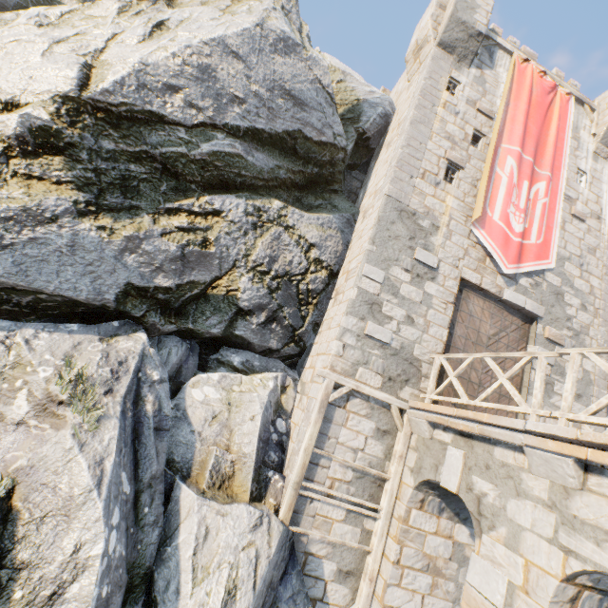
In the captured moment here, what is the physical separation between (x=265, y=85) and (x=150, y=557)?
1107cm

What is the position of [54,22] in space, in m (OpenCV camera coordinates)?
(-6.65, -7.51, 8.11)

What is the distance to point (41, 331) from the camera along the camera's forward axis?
5.75m

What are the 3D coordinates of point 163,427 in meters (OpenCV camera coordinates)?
(-2.73, 2.39, 5.92)

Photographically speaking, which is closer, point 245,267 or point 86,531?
point 86,531

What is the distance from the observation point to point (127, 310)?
21.6 feet

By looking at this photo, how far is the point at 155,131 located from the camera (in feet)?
22.9

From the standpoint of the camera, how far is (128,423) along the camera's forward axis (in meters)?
5.34

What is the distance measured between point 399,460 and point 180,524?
4780 mm

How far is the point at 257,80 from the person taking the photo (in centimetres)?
853

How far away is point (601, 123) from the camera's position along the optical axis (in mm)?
12008

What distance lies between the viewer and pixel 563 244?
10422mm

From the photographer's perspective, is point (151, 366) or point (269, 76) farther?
point (269, 76)

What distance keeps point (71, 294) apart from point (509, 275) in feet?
37.9

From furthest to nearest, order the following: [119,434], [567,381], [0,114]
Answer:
1. [0,114]
2. [119,434]
3. [567,381]

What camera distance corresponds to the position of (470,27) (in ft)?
34.7

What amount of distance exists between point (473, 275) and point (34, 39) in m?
12.9

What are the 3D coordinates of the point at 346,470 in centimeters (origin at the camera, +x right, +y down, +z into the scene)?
(97, 382, 697)

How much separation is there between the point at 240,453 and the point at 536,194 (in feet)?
40.1

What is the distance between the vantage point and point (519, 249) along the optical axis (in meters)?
9.48

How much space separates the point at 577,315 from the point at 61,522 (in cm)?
1374

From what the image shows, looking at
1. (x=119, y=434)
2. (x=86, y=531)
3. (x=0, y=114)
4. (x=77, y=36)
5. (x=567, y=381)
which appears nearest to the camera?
(x=86, y=531)
